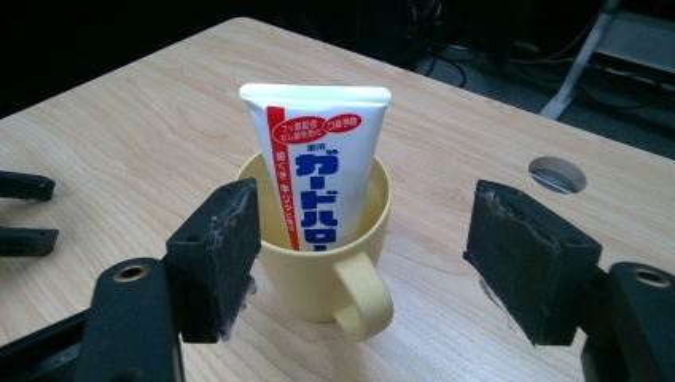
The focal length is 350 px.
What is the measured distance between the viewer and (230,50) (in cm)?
52.1

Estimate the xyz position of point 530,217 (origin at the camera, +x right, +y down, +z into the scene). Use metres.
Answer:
(0.043, 0.006, 0.077)

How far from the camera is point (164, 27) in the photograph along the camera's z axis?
70.1 centimetres

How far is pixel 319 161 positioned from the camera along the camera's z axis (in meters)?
0.16

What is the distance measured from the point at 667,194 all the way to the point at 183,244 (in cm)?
40.1

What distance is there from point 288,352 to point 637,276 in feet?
0.67

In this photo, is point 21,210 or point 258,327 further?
point 21,210

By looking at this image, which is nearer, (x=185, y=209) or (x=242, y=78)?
(x=185, y=209)

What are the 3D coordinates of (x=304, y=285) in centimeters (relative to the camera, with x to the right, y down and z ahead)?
(-1.7, 5.0, 18.3)

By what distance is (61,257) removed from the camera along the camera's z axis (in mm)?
281

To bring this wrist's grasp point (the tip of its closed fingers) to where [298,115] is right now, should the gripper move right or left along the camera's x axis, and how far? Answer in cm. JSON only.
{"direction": "left", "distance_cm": 2.5}

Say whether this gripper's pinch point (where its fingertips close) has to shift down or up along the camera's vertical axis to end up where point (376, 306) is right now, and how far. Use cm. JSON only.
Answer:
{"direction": "down", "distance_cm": 4.6}

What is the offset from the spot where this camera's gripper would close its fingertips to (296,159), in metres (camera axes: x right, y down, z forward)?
(-0.027, -0.020, 0.045)

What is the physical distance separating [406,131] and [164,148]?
26.0cm

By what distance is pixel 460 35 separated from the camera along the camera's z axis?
1.89m

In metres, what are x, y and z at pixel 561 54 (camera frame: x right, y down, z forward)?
(1.088, -0.659, 1.665)

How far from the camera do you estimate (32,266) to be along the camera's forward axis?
276 mm

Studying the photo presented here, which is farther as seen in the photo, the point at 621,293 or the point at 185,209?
the point at 185,209

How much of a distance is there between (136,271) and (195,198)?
0.27m

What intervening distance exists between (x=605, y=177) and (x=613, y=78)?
185.6 cm

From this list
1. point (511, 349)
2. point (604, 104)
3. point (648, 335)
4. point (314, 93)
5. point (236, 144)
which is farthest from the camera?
point (604, 104)

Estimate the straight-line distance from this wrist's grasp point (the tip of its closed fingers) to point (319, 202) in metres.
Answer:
0.06

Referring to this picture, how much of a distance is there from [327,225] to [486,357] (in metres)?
0.14

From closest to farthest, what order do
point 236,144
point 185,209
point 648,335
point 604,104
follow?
point 648,335, point 185,209, point 236,144, point 604,104

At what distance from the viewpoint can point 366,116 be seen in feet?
0.46

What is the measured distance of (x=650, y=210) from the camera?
0.29 metres

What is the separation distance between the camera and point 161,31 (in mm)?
700
